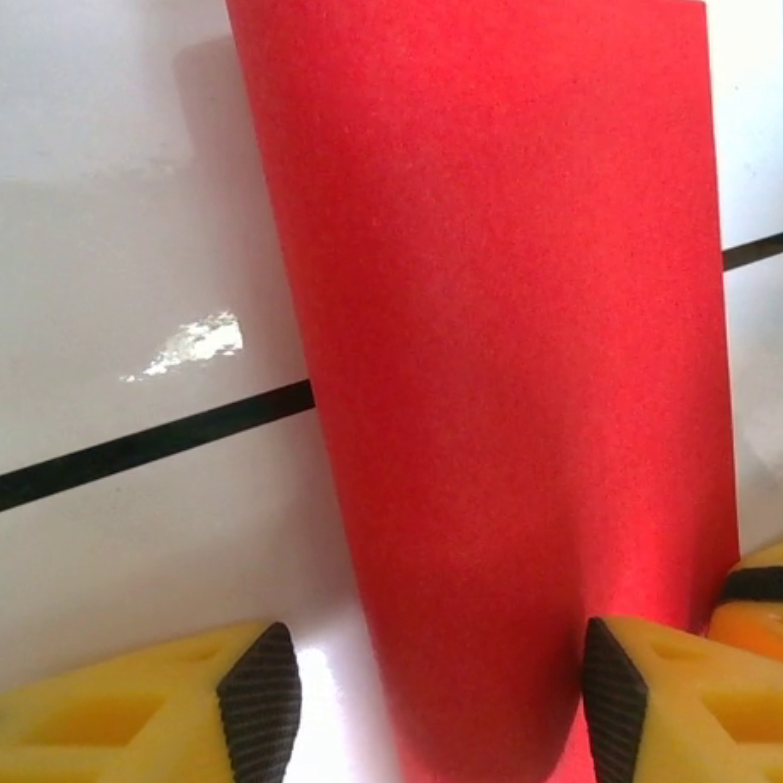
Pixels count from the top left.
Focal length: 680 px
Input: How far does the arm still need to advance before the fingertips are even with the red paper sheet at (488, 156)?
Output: Roughly 0.6 inches
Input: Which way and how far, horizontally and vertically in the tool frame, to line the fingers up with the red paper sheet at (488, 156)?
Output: Right 0.2 inches and up 2.5 inches
